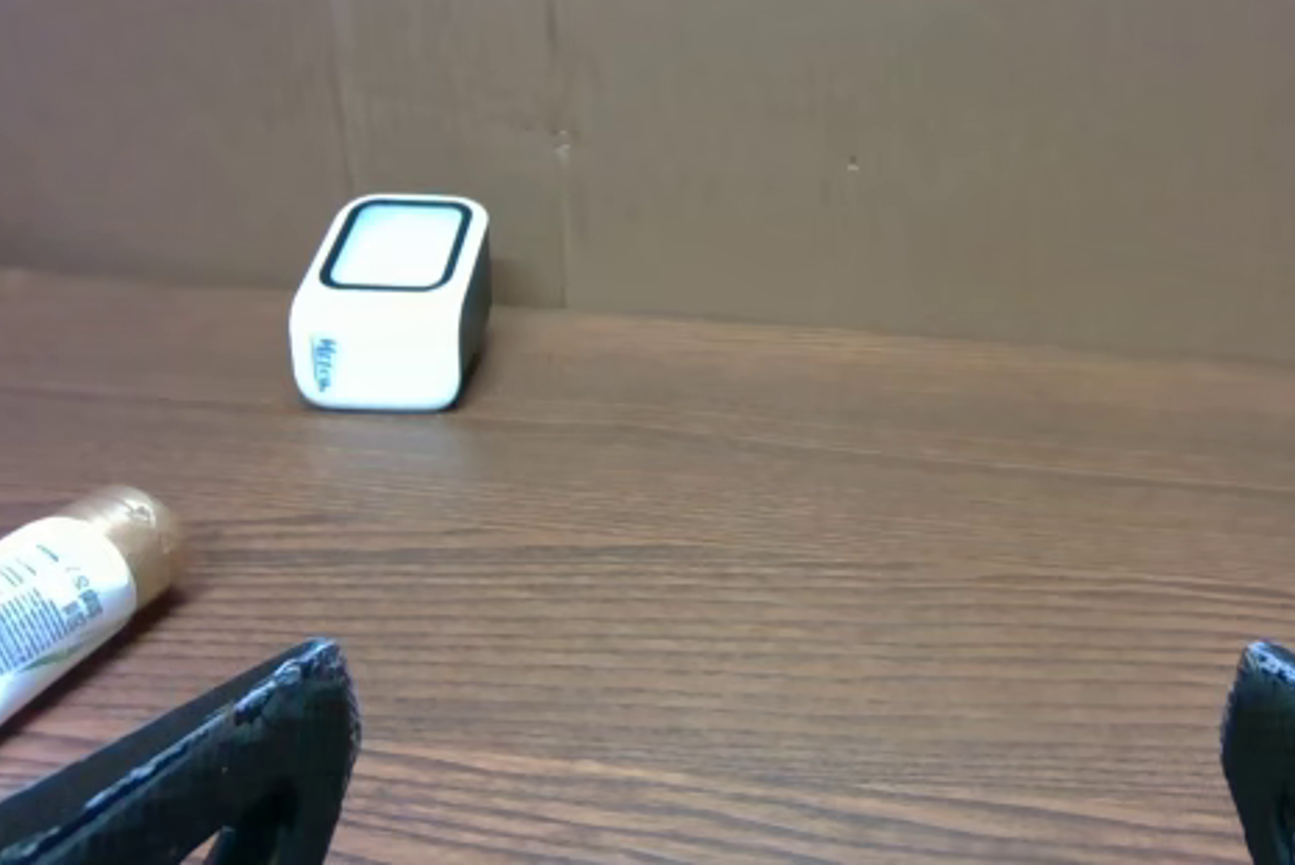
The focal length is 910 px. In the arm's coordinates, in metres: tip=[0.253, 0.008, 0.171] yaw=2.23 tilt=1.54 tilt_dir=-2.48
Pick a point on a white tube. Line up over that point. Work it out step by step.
White tube: pixel (43, 596)
Where the gripper would land: below the picture
Error right in the picture ≈ -0.241 m
Error up in the picture ≈ 0.160 m
Picture right, in the arm's axes = (cos(yaw), sin(yaw)) = (cos(2.23), sin(2.23)) = (-0.612, 0.790)
Picture up, in the arm's axes = (-sin(yaw), cos(yaw)) = (-0.790, -0.612)
Move = error right × picture right + error up × picture up = -0.241 × (-0.612, 0.790) + 0.160 × (-0.790, -0.612) = (0.021, -0.288) m
Goal = tip + move = (0.253, 0.008) + (0.021, -0.288) = (0.274, -0.280) m
Distance to move = √(0.021² + (-0.288)²) = 0.289 m
Lined up already (within 0.02 m)? 0.289 ≥ 0.02, so no
